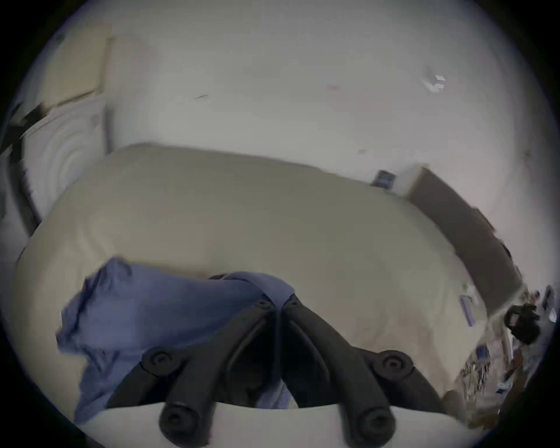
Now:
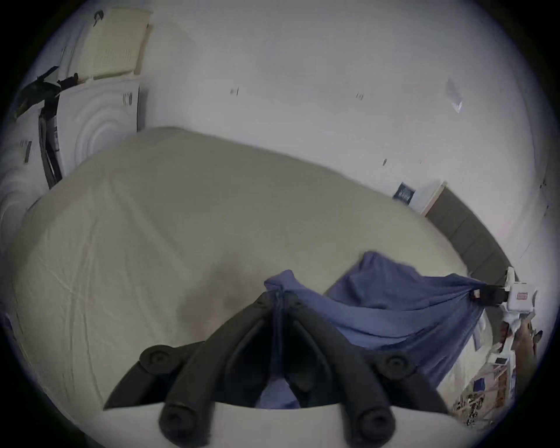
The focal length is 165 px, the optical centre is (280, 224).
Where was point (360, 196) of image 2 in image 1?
[341, 192]
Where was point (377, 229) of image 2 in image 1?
[362, 226]
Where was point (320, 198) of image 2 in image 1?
[301, 204]
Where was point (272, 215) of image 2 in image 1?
[256, 237]
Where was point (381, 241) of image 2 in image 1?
[369, 240]
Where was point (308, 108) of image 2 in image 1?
[279, 107]
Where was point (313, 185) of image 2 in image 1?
[292, 190]
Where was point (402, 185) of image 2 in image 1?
[381, 171]
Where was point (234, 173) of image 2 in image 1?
[210, 192]
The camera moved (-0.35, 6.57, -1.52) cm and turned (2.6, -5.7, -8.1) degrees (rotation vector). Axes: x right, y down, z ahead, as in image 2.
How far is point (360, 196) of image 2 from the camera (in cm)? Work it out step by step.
Same point in image 1: (341, 192)
Lens distortion: too large to triangulate
Estimated depth ≈ 75.0 cm
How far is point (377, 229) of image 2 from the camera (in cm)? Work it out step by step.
Same point in image 1: (362, 226)
Lens distortion: too large to triangulate
Estimated depth ≈ 55.6 cm
